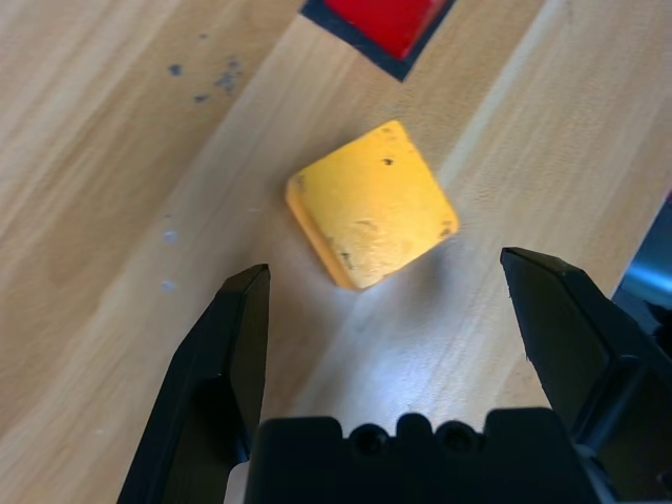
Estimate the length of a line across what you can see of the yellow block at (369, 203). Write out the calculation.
Actual size ≈ 3.9 cm
Edge pixels: (337, 150), (405, 263)
Size in the image = √((405 - 337)² + (263 - 150)²) = 132 px
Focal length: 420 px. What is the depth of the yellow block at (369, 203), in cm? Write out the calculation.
Depth = focal length × actual size / size in the image = 420 × 3.9 / 132 = 12.4 cm
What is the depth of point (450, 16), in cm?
16.9
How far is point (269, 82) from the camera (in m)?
0.160
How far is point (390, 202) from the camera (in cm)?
12.3
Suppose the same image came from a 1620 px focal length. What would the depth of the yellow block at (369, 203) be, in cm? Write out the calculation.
Depth = focal length × actual size / size in the image = 1620 × 3.9 / 132 = 47.9 cm
